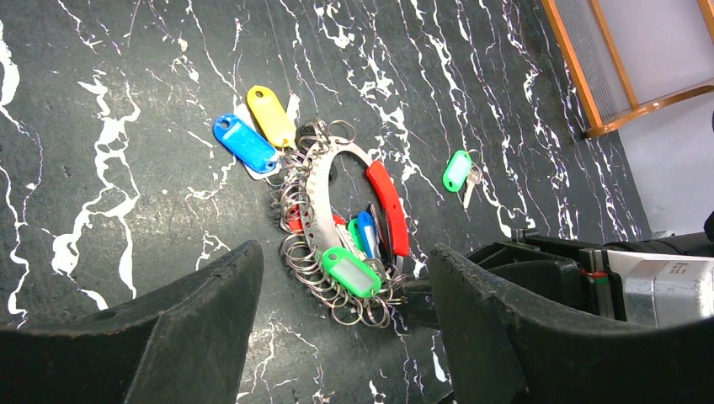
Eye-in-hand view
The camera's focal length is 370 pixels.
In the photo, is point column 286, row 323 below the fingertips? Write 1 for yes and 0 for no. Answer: 1.
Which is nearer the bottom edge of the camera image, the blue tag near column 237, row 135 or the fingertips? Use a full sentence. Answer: The fingertips are closer to the bottom edge than the blue tag near column 237, row 135.
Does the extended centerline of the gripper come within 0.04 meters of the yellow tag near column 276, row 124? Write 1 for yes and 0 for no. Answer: 0
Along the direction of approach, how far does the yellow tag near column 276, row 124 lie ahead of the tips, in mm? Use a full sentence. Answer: In the pointing direction, the distance still to close between the jaws and the yellow tag near column 276, row 124 is 127 millimeters.
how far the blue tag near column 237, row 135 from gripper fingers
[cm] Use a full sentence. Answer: Measured at the fingertips, my distance to the blue tag near column 237, row 135 is 13 centimeters.
